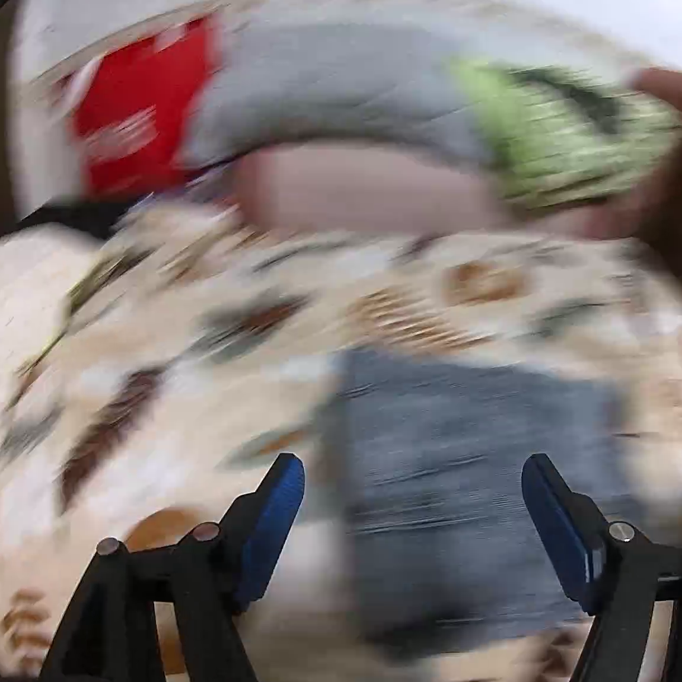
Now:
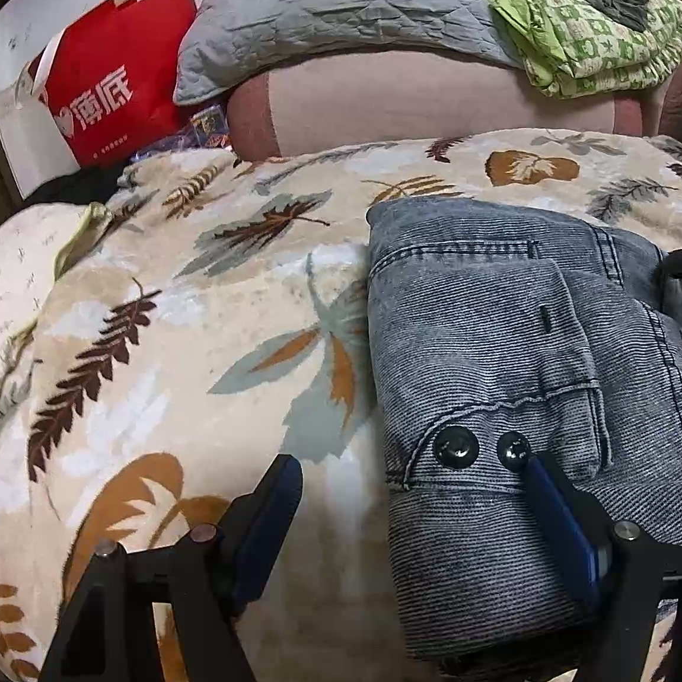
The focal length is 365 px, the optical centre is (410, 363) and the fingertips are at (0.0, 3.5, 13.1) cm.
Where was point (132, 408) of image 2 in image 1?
[151, 469]
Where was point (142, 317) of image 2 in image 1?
[154, 388]
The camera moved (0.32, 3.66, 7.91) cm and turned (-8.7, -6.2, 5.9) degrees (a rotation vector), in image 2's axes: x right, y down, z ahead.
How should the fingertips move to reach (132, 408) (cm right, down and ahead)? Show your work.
Same point in image 1: (151, 469)
Lens distortion: significant, but it mostly cancels in the depth
Corrected for the turn = (151, 469) rotated by (8.7, 6.2, -5.9) degrees = (222, 428)
Disparity in x = 222 - 132 = 90 px
Pixels from centre = 222 - 410 = -188 px
Depth = (focal length * move right - pixels from centre * move ahead) / disparity = (365 * 0.32 - (-188) * 7.91) / 90 = (116.8 - (-1487.08)) / 90 = 1603.88 / 90 = 17.8 cm
Right of the camera ~ -17.3 cm
Down from the camera ~ 2.8 cm
From the fingertips = (right, down, depth) - fingertips = (-17.3, 2.8, 17.8) - (0.0, 3.5, 13.1) = (-17.3, -0.7, 4.7) cm
Would closing now pinch that exact spot? no
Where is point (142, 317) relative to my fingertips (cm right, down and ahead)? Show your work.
Same point in image 1: (154, 388)
Lens distortion: too large to triangulate
Depth by eye ~ 23.3 cm
Right of the camera ~ -21.5 cm
Down from the camera ~ -3.7 cm
From the fingertips = (right, down, depth) - fingertips = (-21.5, -3.7, 23.3) - (0.0, 3.5, 13.1) = (-21.5, -7.2, 10.2) cm
Would closing now pinch that exact spot? no
